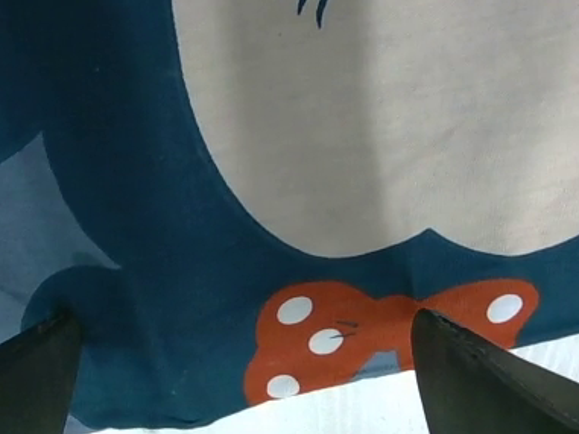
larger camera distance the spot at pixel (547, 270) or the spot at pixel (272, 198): the spot at pixel (547, 270)
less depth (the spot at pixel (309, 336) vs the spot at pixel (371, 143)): the spot at pixel (371, 143)
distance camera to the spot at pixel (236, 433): 17.4 centimetres
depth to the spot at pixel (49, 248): 12.3 centimetres
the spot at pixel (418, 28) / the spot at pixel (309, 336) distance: 8.0 centimetres
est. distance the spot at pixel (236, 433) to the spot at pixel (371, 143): 10.0 centimetres
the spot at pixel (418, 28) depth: 11.0 centimetres
